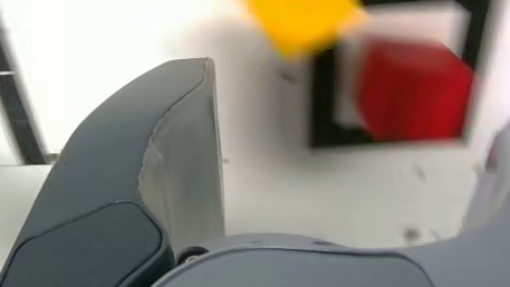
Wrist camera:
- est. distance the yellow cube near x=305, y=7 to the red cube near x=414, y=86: 6 centimetres
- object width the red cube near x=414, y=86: 5 centimetres
